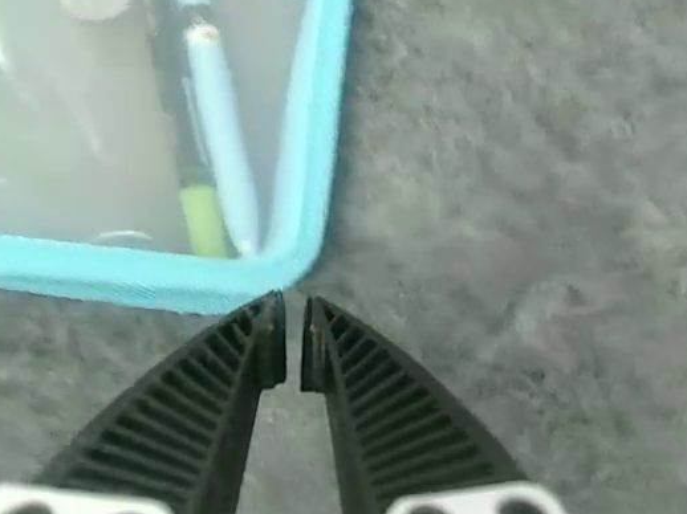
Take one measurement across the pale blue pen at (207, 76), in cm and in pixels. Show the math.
True size ~ 1.3 cm
Edges: (189, 81), (230, 72)
Size in the image = sqrt((230 - 189)**2 + (81 - 72)**2) = 42 px
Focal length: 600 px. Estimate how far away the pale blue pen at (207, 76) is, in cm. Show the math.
Distance from the camera = focal length * true size / size in the image = 600 * 1.3 / 42 = 18.6 cm
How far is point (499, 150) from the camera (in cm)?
20.2
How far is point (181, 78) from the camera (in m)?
0.194
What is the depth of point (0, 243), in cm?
16.0
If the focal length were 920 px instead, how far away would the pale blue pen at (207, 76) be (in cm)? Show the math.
Distance from the camera = focal length * true size / size in the image = 920 * 1.3 / 42 = 28.5 cm
